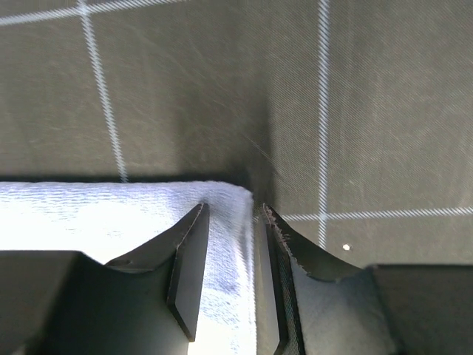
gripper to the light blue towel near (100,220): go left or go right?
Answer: left
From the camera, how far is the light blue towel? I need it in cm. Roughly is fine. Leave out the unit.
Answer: 16
